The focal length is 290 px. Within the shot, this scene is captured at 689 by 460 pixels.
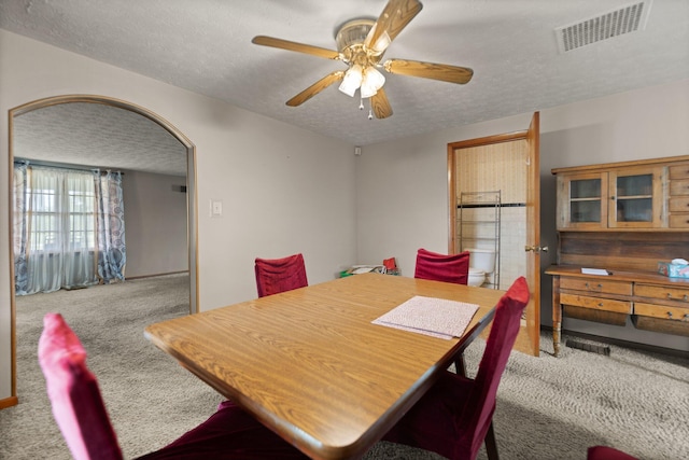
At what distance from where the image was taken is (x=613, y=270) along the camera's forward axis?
2541 mm

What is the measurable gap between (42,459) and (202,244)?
1.57m

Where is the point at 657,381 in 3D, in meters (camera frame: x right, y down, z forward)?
(2.22, 1.08, 2.05)

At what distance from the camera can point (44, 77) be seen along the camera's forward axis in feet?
6.10

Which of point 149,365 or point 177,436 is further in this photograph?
point 149,365

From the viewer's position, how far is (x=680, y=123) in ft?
7.91

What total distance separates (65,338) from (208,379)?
1.25ft

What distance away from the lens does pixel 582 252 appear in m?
2.80

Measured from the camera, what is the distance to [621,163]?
7.79 feet

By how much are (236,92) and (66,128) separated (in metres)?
2.62

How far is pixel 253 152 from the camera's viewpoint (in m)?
3.05

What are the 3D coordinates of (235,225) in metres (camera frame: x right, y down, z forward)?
(-1.09, -0.04, 2.88)

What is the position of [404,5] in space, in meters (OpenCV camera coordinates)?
(0.25, -0.92, 1.19)

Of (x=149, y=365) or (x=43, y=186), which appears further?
(x=43, y=186)

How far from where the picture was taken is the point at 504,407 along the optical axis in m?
1.79

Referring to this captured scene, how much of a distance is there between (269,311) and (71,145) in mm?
4939

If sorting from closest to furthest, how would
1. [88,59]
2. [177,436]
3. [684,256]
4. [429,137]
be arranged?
[177,436]
[88,59]
[684,256]
[429,137]

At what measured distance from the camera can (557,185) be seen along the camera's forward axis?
8.73 feet

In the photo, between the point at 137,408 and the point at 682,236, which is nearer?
the point at 137,408

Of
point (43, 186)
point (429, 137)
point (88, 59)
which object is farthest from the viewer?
point (43, 186)

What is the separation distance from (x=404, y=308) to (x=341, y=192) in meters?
3.00

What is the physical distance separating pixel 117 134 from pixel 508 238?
17.6 feet

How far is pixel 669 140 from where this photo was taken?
2457 millimetres
